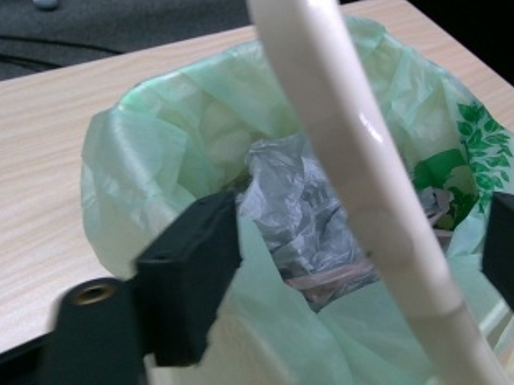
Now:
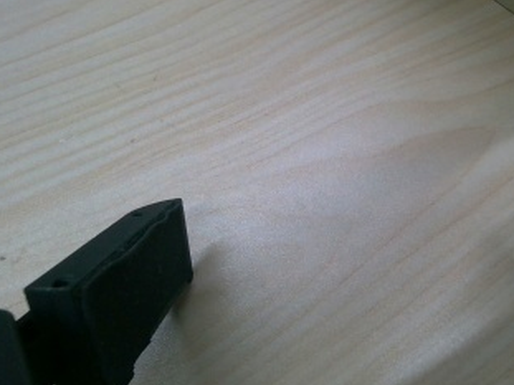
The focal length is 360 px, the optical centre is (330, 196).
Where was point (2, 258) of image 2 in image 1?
out of view
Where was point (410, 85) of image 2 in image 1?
out of view
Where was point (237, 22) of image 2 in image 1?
out of view
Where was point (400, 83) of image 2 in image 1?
out of view
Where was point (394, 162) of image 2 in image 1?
out of view
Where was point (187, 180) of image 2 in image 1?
out of view
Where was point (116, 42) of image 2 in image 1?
out of view
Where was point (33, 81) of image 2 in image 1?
out of view
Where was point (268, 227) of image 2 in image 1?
out of view
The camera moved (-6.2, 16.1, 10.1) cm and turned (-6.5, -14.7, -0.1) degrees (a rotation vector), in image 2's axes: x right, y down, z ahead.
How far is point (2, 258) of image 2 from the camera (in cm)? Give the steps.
In image 1: out of view, so can't triangulate
Depth ≈ 10.0 cm
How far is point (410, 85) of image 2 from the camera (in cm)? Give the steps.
In image 1: out of view, so can't triangulate
Depth ≈ 12.6 cm
